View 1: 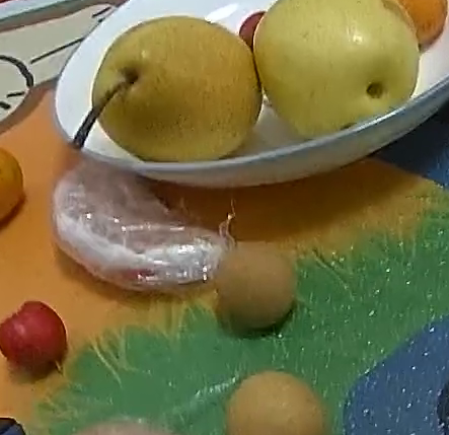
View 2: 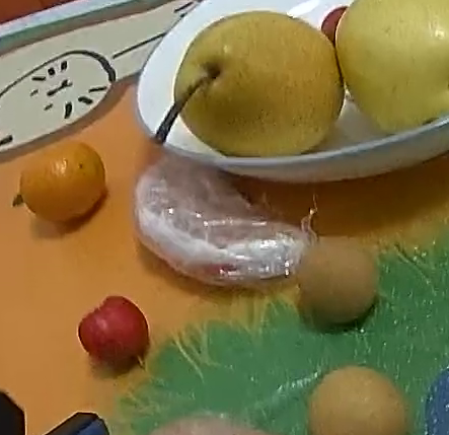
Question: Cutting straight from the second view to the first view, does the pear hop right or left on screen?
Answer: Left.

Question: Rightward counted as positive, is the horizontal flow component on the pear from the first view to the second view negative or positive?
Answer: Positive.

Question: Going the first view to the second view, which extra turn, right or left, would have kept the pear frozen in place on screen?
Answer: Right.

